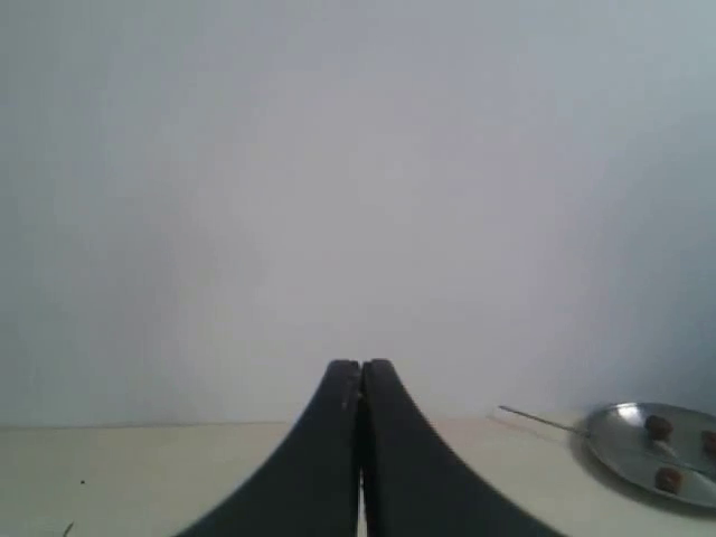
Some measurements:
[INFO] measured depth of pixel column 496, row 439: 66 centimetres
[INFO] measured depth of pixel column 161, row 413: 68 centimetres
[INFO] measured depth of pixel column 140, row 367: 66 centimetres
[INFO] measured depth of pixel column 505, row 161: 60 centimetres
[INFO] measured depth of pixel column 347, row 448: 8 centimetres
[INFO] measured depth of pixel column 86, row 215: 59 centimetres
